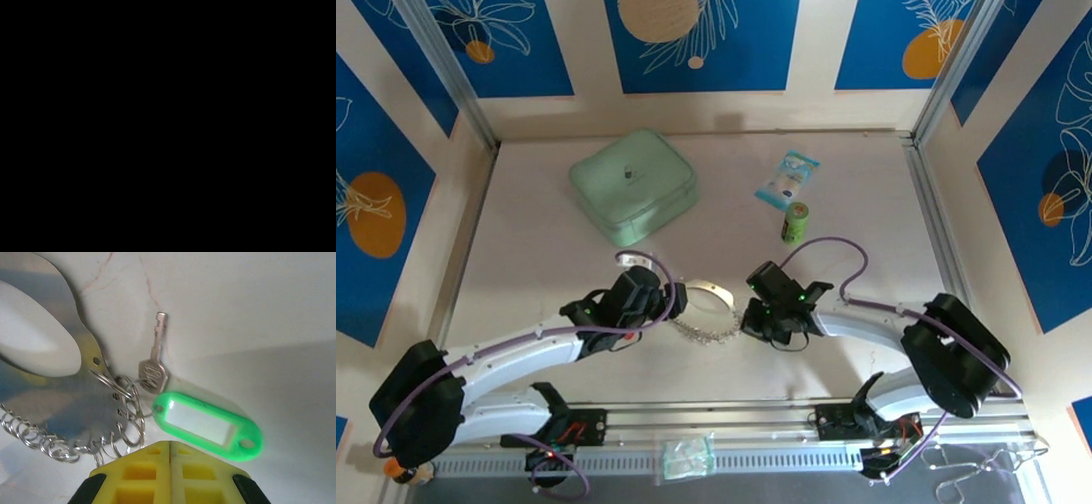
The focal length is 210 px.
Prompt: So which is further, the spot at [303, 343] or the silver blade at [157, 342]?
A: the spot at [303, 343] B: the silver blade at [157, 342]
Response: B: the silver blade at [157, 342]

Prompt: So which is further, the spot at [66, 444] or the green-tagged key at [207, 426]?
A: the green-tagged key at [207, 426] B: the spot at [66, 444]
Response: B: the spot at [66, 444]

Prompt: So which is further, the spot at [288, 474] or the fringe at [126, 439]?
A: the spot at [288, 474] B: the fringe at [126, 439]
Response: B: the fringe at [126, 439]

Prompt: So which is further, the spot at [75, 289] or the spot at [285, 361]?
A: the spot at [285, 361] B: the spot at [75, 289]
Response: B: the spot at [75, 289]

